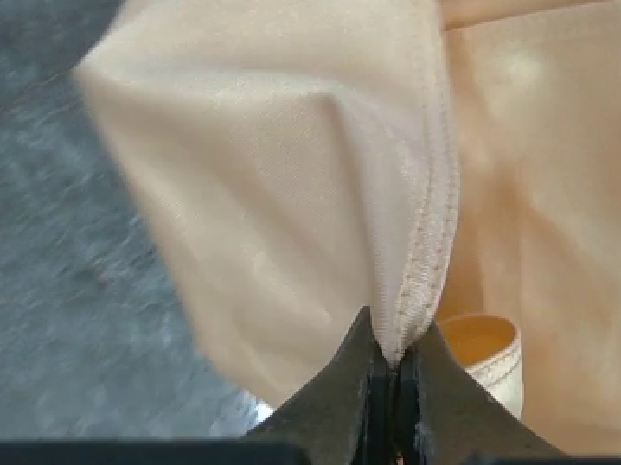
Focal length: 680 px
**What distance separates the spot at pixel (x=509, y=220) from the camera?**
19.0 centimeters

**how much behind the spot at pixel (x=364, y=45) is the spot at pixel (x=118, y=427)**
8.7 centimeters

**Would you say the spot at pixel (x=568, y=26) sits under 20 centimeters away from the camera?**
yes

